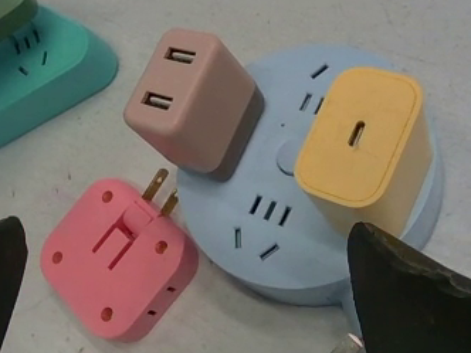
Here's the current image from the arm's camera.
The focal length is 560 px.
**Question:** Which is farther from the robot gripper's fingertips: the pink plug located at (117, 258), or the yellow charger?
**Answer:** the pink plug

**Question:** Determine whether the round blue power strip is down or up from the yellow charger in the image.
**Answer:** down

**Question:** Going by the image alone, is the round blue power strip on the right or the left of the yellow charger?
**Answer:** left

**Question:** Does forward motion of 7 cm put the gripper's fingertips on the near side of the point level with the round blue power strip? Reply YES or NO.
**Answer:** NO

